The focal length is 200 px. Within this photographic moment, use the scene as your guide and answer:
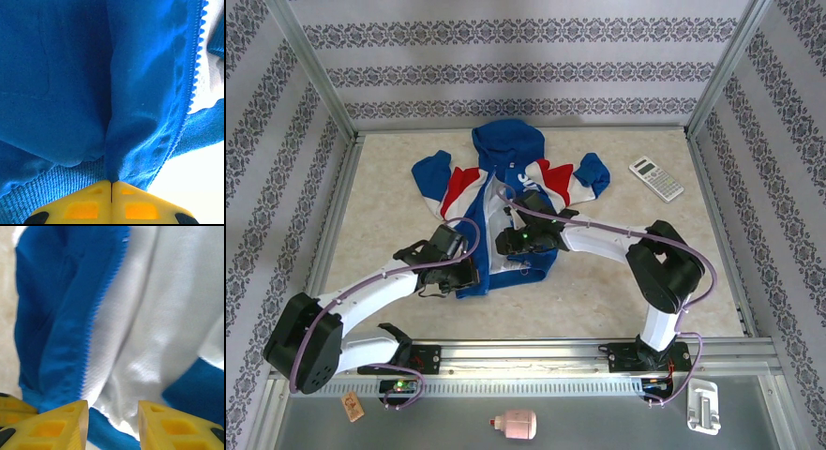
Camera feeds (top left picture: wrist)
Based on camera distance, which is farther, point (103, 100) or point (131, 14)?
point (103, 100)

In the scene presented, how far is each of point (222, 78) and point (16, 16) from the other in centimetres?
13.2

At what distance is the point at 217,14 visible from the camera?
0.13 meters

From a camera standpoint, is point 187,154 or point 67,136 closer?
point 67,136

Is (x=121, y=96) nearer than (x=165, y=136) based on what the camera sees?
Yes

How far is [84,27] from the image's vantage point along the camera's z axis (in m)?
0.09

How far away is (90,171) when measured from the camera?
11.6 cm

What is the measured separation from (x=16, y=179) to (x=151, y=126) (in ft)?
0.23

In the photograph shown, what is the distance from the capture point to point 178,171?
164mm

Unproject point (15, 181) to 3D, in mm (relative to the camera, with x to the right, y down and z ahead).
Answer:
(-47, 34, 96)

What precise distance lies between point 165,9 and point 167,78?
3.2cm

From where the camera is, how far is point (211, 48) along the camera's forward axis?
0.435ft

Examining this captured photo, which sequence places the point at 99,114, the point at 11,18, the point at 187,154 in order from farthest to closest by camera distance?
the point at 187,154
the point at 99,114
the point at 11,18

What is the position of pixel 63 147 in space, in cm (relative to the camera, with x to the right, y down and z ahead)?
(-2.4, 1.7, 9.8)

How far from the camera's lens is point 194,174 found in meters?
0.17

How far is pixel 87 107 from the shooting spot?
0.10m

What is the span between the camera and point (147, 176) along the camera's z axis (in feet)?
0.42

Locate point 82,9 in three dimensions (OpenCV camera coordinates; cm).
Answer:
(-1.3, -4.6, 9.1)

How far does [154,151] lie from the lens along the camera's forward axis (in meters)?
0.12

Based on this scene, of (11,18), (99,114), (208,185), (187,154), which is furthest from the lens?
(208,185)

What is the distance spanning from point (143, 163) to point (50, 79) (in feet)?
0.23

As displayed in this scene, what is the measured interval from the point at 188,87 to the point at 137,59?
51 mm

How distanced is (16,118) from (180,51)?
0.09m
